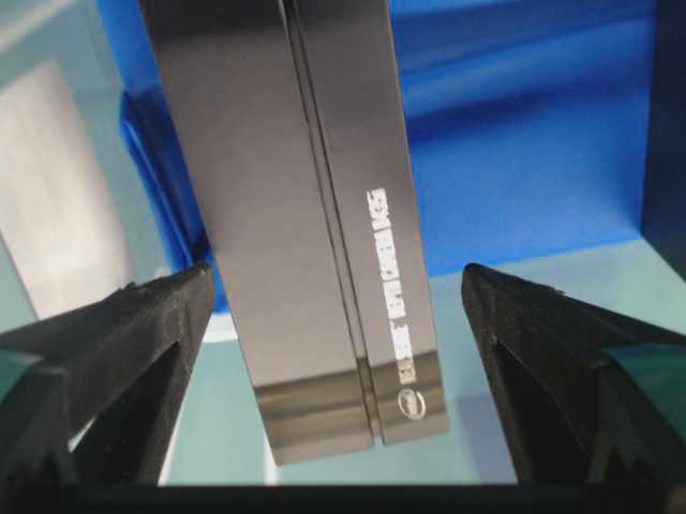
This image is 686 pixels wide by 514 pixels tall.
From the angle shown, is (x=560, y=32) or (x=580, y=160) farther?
(x=580, y=160)

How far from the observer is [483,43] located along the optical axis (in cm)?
25.1

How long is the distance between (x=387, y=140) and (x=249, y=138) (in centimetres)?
3.4

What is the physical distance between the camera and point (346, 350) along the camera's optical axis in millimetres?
194

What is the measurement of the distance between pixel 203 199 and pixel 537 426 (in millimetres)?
96

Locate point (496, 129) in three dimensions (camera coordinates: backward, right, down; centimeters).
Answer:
(-26.8, 6.1, -4.2)

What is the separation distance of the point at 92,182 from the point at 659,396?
0.556 ft

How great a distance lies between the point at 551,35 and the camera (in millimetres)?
253

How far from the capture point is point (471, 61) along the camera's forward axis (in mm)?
255

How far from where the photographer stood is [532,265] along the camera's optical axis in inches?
11.67

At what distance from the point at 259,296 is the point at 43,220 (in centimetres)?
6.0

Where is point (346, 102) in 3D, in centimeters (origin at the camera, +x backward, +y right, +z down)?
(-16.3, 0.1, -3.2)

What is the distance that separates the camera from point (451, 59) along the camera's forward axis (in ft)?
0.831

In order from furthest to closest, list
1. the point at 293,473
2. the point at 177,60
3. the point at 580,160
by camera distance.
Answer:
the point at 293,473 > the point at 580,160 > the point at 177,60

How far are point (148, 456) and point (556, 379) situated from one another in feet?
0.245

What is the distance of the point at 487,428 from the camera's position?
1.147ft

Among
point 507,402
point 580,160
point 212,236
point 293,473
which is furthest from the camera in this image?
point 293,473

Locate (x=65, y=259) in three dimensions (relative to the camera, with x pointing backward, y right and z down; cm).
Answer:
(-18.0, -7.5, 0.7)

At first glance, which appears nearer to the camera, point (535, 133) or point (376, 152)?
point (376, 152)

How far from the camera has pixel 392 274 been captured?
0.186 metres

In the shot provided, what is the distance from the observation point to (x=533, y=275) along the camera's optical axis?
293 mm

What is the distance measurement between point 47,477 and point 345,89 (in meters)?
0.108

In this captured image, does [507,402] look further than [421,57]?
No
